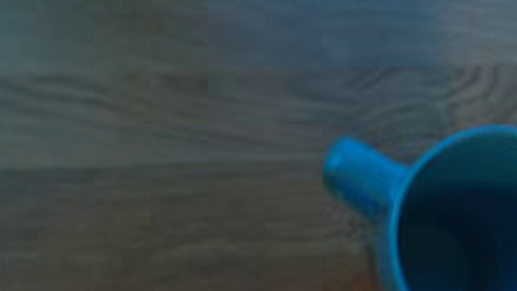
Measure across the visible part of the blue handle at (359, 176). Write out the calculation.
True span ≈ 2.2 cm
Endpoints: (346, 201), (374, 150)
Span in pixels = √((374 - 346)² + (201 - 150)²) = 58 px
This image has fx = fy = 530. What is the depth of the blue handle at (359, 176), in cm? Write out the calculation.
Depth = focal length × true span / span in pixels = 530 × 2.2 / 58 = 20.1 cm
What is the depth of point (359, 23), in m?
0.321
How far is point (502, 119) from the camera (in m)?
0.312
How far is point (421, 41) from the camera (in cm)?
32.0
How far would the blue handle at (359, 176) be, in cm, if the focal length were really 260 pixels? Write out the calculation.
Depth = focal length × true span / span in pixels = 260 × 2.2 / 58 = 9.9 cm
